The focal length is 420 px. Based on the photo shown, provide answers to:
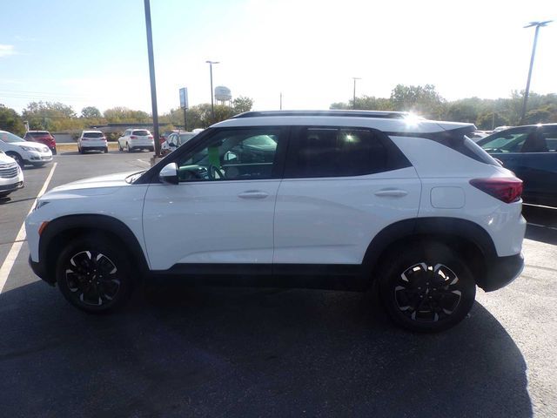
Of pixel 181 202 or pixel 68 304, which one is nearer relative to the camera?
pixel 181 202

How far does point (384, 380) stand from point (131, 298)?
2622 millimetres

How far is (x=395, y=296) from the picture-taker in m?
3.43

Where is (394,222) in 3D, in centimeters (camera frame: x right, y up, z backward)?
(91, -11, -327)

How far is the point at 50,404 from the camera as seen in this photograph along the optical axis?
2.61m

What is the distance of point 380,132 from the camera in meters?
3.40

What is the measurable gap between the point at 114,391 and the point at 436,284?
2526 millimetres

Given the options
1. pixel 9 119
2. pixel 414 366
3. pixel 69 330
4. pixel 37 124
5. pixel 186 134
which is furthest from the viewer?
pixel 37 124

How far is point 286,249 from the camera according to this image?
3436mm

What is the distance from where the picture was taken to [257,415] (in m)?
2.50

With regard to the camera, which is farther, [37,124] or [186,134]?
[37,124]

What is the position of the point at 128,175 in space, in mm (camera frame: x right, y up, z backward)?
(-1573, 351, -4359)

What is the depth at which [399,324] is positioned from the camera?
347 centimetres

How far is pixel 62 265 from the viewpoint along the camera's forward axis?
3701 millimetres

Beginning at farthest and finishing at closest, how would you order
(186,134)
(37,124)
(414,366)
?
(37,124) > (186,134) > (414,366)

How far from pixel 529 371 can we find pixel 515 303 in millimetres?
1237

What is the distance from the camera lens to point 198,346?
3.30m

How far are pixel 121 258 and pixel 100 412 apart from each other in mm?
1394

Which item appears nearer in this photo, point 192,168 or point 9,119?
point 192,168

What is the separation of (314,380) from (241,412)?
1.85 feet

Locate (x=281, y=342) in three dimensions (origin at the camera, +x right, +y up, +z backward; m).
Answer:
(0.02, -1.08, -3.35)

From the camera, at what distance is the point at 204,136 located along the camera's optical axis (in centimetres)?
354

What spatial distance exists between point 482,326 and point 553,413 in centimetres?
109
